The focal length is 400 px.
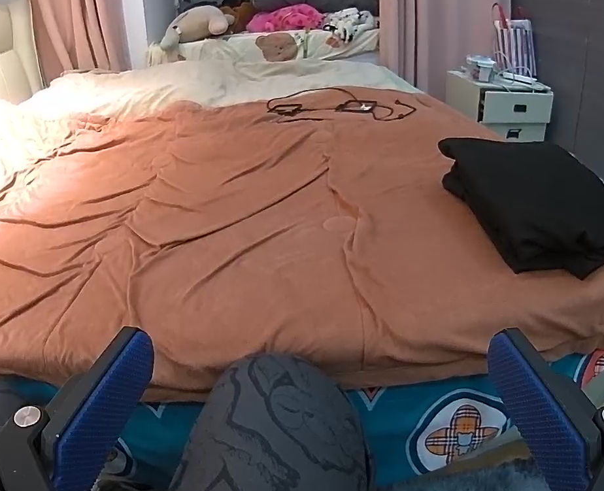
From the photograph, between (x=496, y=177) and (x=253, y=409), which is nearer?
(x=253, y=409)

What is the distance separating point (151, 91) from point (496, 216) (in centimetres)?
129.2

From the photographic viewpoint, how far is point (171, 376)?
16.99 inches

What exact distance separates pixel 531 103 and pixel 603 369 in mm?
1694

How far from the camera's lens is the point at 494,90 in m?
1.718

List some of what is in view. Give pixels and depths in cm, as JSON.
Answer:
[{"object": "small white bedside cabinet", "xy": [512, 111], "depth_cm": 177.8}]

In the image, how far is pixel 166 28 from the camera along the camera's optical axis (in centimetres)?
211.0

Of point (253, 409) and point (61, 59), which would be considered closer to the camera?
point (253, 409)

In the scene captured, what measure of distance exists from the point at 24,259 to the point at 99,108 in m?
0.920

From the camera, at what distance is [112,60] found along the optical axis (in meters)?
1.772

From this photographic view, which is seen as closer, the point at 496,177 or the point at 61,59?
the point at 496,177

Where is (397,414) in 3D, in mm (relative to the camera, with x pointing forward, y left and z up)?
(477, -116, -213)

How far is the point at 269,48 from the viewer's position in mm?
1955

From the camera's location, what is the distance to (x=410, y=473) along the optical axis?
1.730ft

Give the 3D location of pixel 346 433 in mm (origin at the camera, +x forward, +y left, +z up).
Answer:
(325, -36, -161)

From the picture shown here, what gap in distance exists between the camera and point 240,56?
192.8 cm

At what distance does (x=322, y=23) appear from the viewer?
2.007 metres

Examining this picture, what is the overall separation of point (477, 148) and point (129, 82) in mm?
1465
